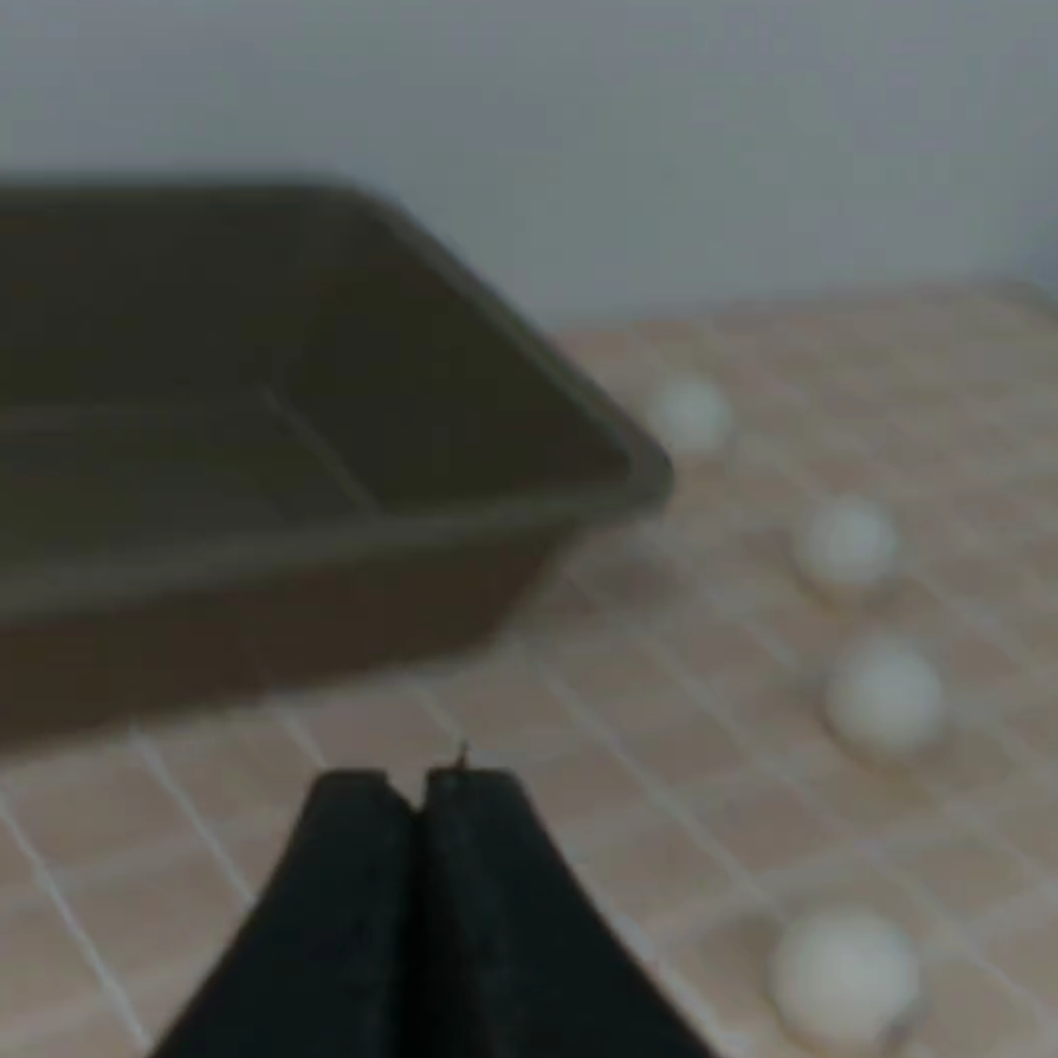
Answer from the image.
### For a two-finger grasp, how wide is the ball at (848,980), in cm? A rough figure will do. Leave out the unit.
4

